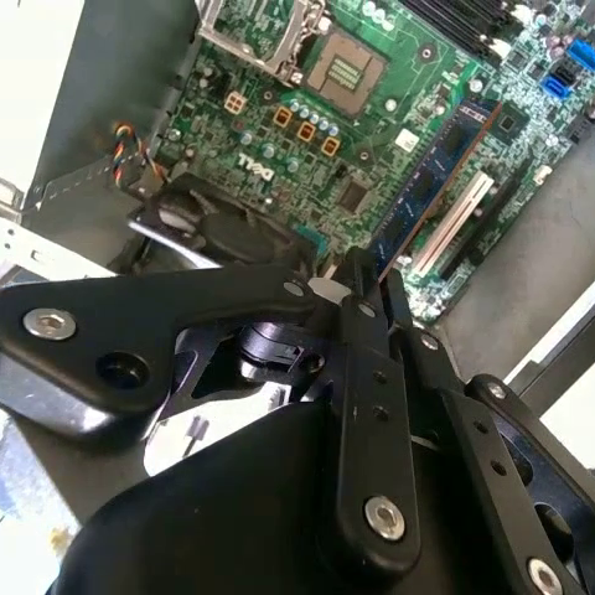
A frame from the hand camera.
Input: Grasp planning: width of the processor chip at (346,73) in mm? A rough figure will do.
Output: Maybe 38 mm.
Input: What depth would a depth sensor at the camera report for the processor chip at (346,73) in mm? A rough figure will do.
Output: Somewhere near 316 mm.
